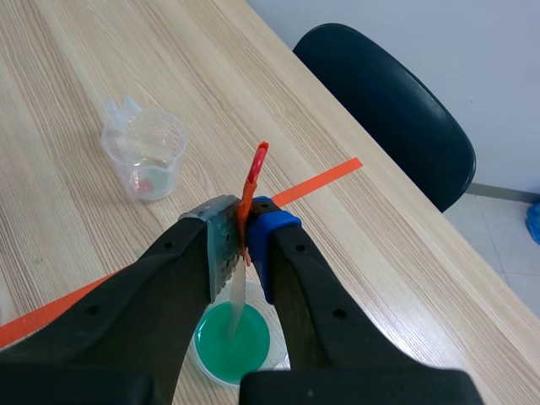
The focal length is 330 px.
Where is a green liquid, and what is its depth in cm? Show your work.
Location: (229, 359)
Edge pixels: (202, 362), (263, 318)
Size in pixels = sqrt((263 - 202)^2 + (362 - 318)^2) = 75 px
Physical size ≈ 7.7 cm
Depth = focal length * physical size / size in pixels = 330 * 7.7 / 75 = 33.9 cm
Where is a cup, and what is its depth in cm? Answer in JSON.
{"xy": [143, 141], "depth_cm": 47.3}
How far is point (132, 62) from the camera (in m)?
0.55
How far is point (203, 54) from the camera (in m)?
0.60
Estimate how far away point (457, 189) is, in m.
0.54
